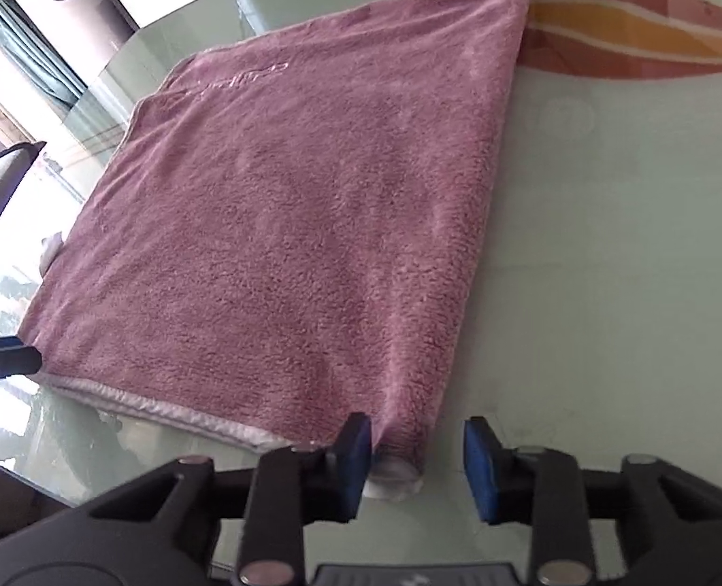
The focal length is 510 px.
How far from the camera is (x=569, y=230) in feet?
0.657

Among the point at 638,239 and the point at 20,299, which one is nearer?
the point at 638,239

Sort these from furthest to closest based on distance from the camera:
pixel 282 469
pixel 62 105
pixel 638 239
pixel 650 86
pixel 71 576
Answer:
1. pixel 62 105
2. pixel 650 86
3. pixel 638 239
4. pixel 282 469
5. pixel 71 576

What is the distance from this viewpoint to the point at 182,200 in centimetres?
29.7

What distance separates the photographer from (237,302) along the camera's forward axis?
0.212 meters

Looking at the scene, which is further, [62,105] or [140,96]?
[62,105]

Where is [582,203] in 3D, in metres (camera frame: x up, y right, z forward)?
(0.040, 0.096, 0.204)

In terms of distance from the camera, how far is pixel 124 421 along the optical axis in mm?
244

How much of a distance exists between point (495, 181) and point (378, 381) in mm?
122

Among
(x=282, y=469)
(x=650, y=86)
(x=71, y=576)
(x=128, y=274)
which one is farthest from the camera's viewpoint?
(x=128, y=274)

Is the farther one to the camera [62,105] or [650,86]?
[62,105]

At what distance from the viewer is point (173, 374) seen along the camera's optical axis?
20.5 cm

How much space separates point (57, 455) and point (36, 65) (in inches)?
97.93

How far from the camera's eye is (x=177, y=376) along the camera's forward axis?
20.2 cm

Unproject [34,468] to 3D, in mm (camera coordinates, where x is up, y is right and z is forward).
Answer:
(-111, -219, 269)

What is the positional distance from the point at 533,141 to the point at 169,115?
29.5cm

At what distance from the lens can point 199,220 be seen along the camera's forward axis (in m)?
0.274

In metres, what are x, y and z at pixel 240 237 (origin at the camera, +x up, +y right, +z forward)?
(0.026, -0.057, 0.234)

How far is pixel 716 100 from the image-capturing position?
201mm

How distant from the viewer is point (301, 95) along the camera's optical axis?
270 mm

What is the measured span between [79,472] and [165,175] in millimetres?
200

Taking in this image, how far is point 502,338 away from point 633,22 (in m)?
0.235

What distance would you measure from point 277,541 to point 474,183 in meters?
0.162
